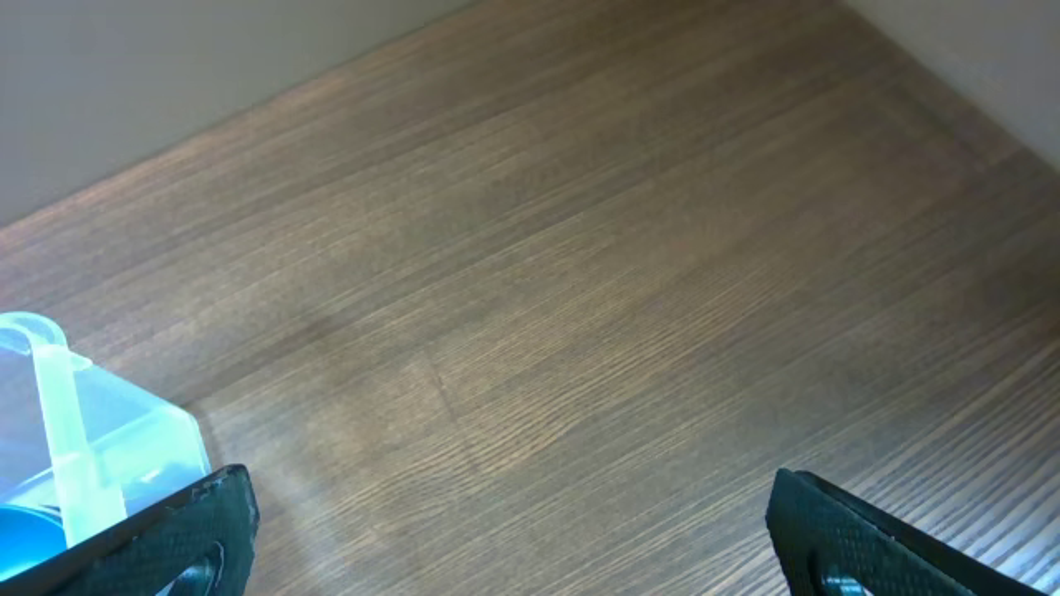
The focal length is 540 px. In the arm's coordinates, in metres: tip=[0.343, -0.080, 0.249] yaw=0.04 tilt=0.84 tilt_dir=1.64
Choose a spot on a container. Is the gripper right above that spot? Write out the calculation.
Container: pixel (72, 462)
Spot straight below the gripper: (540, 519)
Error right in the picture ~ -0.198 m
Error up in the picture ~ 0.017 m
Picture right, in the arm's axes = (cos(yaw), sin(yaw)) = (cos(0.04), sin(0.04)) = (0.999, 0.040)
Picture up, in the arm's axes = (-sin(yaw), cos(yaw)) = (-0.040, 0.999)
Move = error right * picture right + error up * picture up = -0.198 * (0.999, 0.040) + 0.017 * (-0.040, 0.999) = (-0.198, 0.009) m
Target = tip + move = (0.343, -0.080) + (-0.198, 0.009) = (0.145, -0.071) m
Length of the move = sqrt((-0.198)**2 + 0.009**2) = 0.198 m
Lined up (within 0.02 m)? 0.198 >= 0.02, so no
